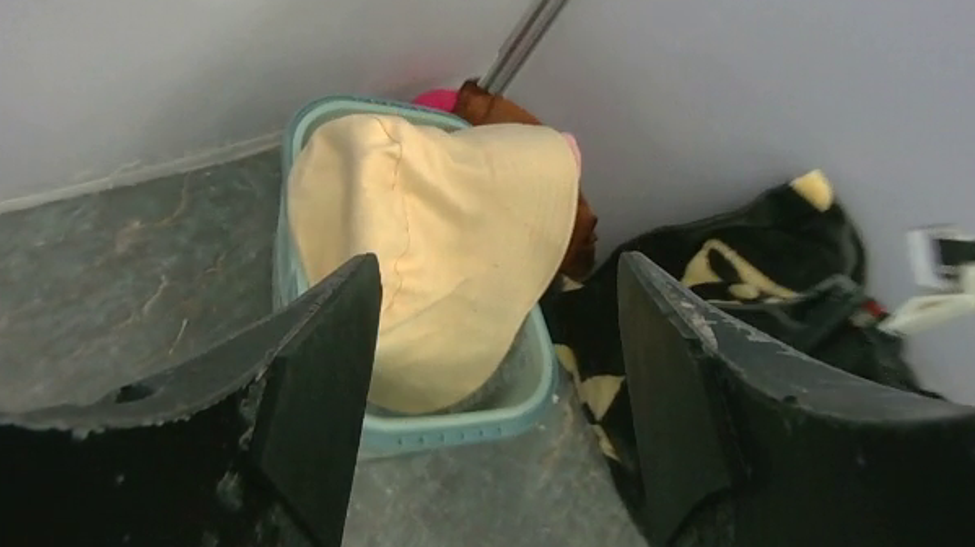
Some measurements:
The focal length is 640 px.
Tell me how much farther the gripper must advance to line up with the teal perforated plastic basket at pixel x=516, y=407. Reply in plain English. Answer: Along the gripper's pointing direction, the teal perforated plastic basket at pixel x=516, y=407 lies ahead of the fingertips by 8.6 centimeters.
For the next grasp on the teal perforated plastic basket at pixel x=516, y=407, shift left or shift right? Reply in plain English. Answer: From the hand's current position, the teal perforated plastic basket at pixel x=516, y=407 is to the right.
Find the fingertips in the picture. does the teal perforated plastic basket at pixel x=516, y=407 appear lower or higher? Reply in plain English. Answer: The teal perforated plastic basket at pixel x=516, y=407 is lower in the picture.
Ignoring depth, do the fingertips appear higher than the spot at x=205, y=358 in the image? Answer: Yes.
